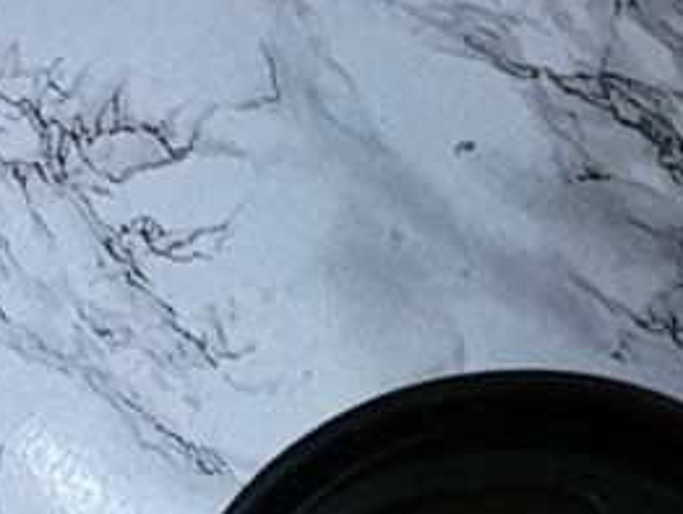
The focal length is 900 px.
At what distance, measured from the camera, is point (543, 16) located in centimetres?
22.0

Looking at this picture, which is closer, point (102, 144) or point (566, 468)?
point (566, 468)

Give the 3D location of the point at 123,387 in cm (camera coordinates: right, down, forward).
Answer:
(-5.7, 3.3, 22.9)

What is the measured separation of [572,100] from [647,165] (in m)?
0.025

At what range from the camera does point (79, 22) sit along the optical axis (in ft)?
0.827

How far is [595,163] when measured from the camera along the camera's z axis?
21.1 cm

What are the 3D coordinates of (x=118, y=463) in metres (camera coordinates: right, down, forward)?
(-0.059, 0.052, 0.226)

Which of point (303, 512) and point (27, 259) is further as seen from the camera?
point (27, 259)

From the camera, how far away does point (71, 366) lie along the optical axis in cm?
23.4

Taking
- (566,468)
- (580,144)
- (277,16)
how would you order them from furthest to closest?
(277,16)
(580,144)
(566,468)

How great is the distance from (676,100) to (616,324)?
0.058m

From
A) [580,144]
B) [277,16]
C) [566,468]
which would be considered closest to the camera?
[566,468]

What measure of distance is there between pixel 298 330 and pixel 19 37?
12.6cm

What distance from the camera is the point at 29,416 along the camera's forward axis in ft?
0.770

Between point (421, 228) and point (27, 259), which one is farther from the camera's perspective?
point (27, 259)

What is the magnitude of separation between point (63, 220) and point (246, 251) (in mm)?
55

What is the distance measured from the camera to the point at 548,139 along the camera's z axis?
8.44 inches

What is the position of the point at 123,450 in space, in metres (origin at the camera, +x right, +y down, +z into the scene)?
(-0.057, 0.049, 0.227)

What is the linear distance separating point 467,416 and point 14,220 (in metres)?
0.184

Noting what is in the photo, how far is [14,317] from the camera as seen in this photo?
241mm

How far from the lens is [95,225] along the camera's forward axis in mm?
239

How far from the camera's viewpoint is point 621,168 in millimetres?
209

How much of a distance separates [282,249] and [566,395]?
135 millimetres
